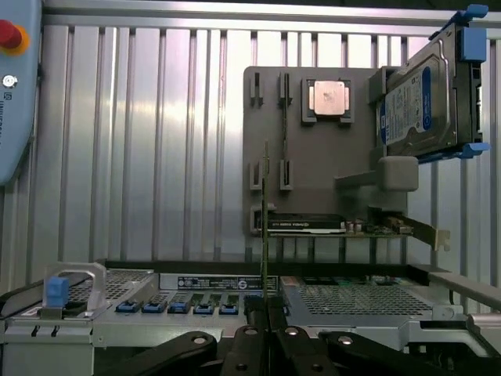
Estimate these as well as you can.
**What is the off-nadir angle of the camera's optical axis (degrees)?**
3

